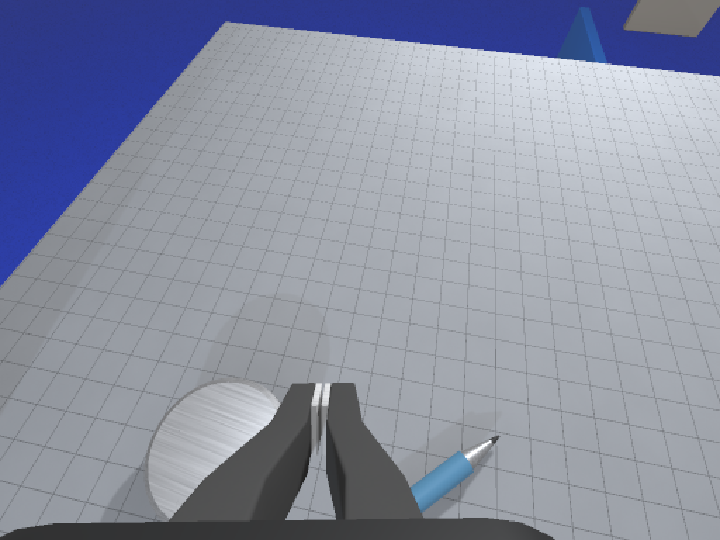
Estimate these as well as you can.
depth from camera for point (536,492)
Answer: 0.229 m
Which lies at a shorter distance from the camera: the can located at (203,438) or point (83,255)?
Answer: the can located at (203,438)
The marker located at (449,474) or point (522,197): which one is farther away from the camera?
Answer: point (522,197)
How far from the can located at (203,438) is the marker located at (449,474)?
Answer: 0.152 m
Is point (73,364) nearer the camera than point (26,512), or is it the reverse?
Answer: point (26,512)
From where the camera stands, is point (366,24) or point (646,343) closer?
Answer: point (646,343)
